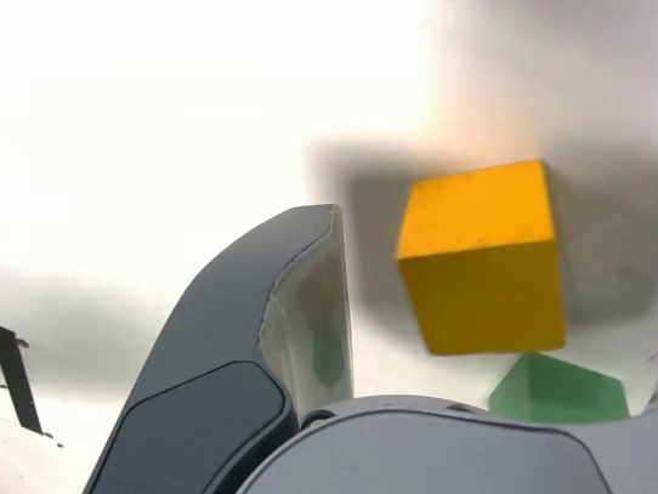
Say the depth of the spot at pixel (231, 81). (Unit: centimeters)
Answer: 15.2 centimeters
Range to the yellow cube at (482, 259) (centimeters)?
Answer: 12.0 centimeters
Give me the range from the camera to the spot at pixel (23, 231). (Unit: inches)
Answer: 9.0 inches
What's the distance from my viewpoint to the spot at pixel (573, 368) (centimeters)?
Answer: 18.8 centimeters
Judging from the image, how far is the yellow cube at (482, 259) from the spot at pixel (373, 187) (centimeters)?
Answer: 5.5 centimeters
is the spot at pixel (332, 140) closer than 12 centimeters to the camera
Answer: no
